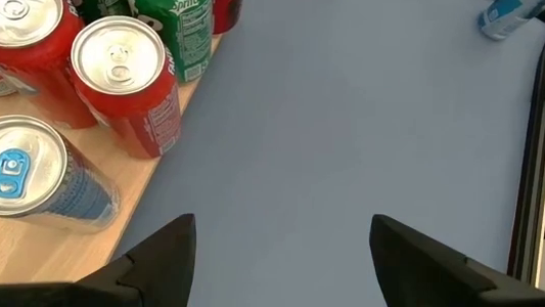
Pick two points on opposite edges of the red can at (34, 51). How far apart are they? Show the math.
Real size ~ 5.8 cm
Opposite edges: (10, 77), (75, 11)
Size in pixels = sqrt((75 - 10)**2 + (77 - 11)**2) = 93 px
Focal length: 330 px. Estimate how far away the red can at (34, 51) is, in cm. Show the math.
Distance from the camera = focal length * real size / size in pixels = 330 * 5.8 / 93 = 20.6 cm
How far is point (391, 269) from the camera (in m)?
0.091
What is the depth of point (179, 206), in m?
0.348
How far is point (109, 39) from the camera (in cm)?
20.1
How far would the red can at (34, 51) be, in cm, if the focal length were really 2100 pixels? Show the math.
Distance from the camera = focal length * real size / size in pixels = 2100 * 5.8 / 93 = 131.0 cm
